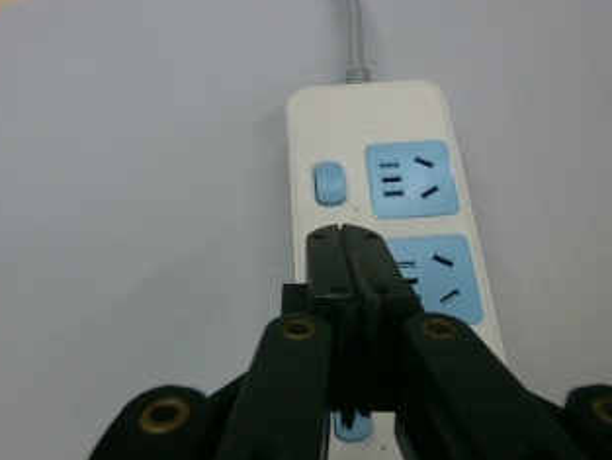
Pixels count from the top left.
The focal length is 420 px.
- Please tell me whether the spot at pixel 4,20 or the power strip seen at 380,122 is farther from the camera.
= spot at pixel 4,20
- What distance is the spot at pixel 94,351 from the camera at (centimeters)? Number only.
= 17.7
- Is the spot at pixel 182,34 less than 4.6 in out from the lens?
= no
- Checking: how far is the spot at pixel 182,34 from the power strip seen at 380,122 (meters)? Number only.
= 0.139
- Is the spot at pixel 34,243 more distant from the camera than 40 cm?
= no
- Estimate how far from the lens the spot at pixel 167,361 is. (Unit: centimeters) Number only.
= 17.5
